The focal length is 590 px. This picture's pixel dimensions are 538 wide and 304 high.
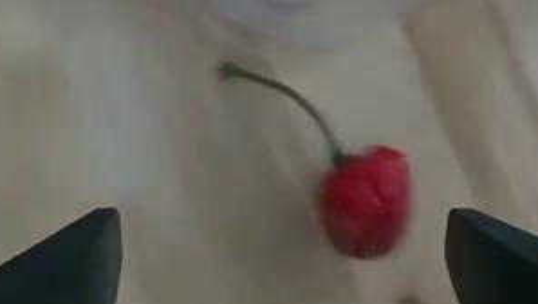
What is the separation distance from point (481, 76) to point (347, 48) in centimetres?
3.2

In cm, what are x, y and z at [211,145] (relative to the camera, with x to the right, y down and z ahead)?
(-1.3, -0.1, 13.0)

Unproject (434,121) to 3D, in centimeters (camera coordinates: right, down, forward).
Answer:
(3.7, -0.7, 13.5)

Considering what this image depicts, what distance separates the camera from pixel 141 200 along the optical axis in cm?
12.8

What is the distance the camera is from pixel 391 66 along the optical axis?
0.441 feet

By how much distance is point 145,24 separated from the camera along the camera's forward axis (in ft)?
0.42

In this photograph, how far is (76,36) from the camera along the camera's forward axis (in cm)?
12.7

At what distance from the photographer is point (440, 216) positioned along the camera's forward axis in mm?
135

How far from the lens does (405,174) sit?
12.1cm

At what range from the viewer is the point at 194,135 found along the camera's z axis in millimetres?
129

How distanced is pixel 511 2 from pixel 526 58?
0.01 metres

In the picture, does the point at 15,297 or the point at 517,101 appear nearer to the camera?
the point at 15,297

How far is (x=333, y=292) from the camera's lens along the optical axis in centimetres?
13.1

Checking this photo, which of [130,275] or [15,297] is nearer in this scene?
[15,297]

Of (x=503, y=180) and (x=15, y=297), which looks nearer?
(x=15, y=297)

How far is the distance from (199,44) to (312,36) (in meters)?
0.03

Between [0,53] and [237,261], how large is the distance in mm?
69

